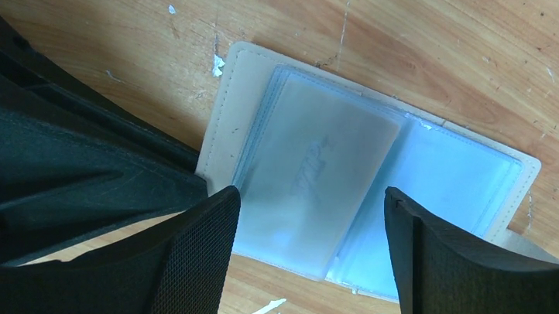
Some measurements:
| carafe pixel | Not in this picture |
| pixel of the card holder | (232, 92) |
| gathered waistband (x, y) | Not found |
